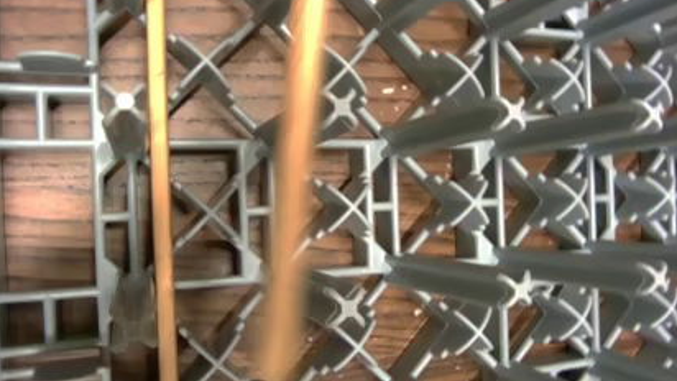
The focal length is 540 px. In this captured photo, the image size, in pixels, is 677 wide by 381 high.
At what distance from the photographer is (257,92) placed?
8.69 inches

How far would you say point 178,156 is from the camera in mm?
206

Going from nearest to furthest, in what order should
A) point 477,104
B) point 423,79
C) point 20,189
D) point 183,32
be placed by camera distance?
point 477,104 → point 20,189 → point 183,32 → point 423,79

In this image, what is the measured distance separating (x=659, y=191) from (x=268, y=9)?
19.8cm

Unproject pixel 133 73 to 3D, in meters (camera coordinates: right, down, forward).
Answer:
(-0.079, -0.045, 0.204)

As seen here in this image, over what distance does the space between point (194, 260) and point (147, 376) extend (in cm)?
4.7

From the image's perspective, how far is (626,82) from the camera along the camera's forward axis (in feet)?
0.852

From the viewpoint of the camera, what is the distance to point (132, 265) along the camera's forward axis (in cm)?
18.8

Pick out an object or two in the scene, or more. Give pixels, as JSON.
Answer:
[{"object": "lattice", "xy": [528, 119]}, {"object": "blurred chopstick", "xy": [299, 169]}]

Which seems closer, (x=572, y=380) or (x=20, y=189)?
(x=20, y=189)

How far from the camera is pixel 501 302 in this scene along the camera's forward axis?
151mm

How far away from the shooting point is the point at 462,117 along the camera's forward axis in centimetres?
17.2

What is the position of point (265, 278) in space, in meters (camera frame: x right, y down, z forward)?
(-0.029, 0.034, 0.205)

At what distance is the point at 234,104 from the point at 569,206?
0.148 m

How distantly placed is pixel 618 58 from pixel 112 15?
23.6cm

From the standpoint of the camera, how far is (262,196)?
21.1cm

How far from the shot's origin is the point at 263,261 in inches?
8.15

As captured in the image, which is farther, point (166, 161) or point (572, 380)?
point (572, 380)
